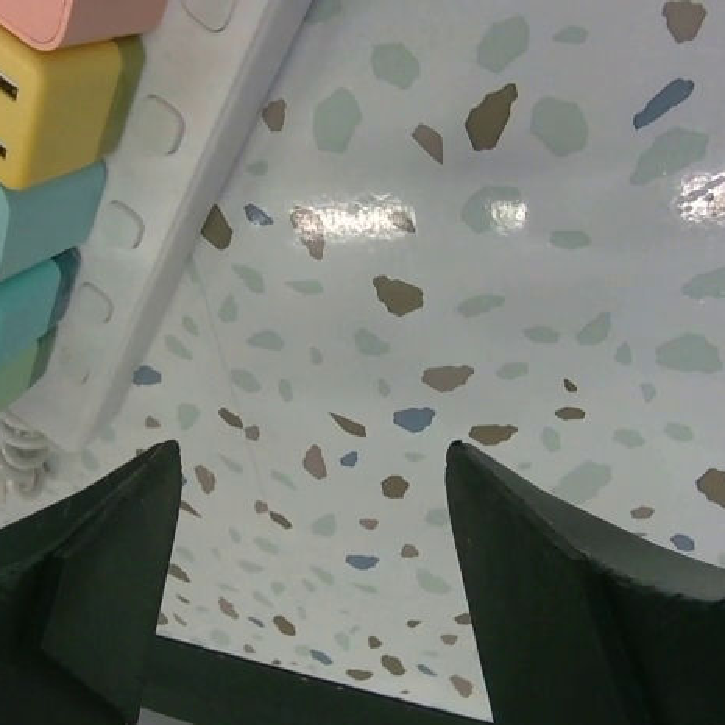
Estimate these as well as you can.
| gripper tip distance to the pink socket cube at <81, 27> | 11.8cm |
